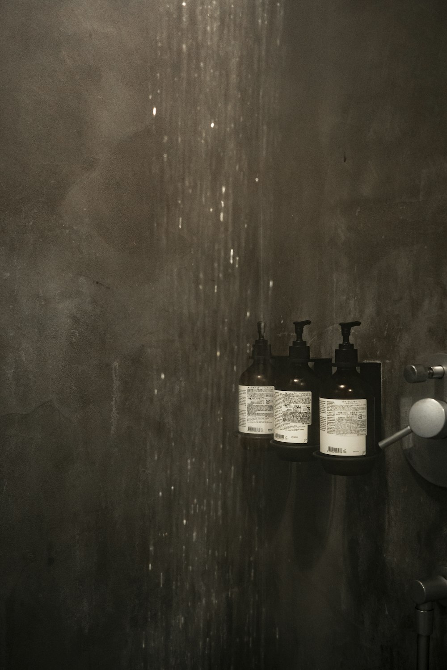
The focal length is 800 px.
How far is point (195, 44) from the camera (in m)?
1.46
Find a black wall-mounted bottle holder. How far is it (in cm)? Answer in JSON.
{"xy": [360, 461], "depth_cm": 112.4}
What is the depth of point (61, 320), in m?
1.34
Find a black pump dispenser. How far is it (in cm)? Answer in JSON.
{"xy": [346, 415], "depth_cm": 112.1}
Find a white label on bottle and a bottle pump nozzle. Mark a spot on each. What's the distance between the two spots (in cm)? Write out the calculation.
White label on bottle: pixel (343, 427), depth ≈ 112.2 cm
Bottle pump nozzle: pixel (346, 345), depth ≈ 116.0 cm
Gap in the image plane ≈ 11.4 cm
Depth gap = 116.0 - 112.2 = 3.8 cm
Total distance = √(gap in the image plane² + depth gap²) = √(11.4² + 3.8²) = 12.0 cm
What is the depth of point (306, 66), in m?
1.40
